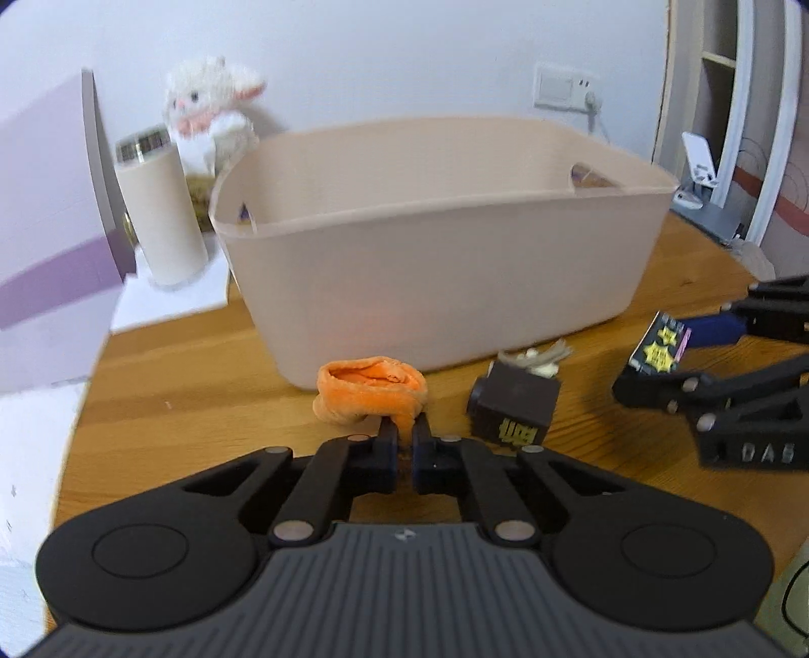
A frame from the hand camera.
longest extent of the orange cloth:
4.5cm
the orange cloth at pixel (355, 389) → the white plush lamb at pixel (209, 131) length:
45.7cm
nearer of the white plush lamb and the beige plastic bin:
the beige plastic bin
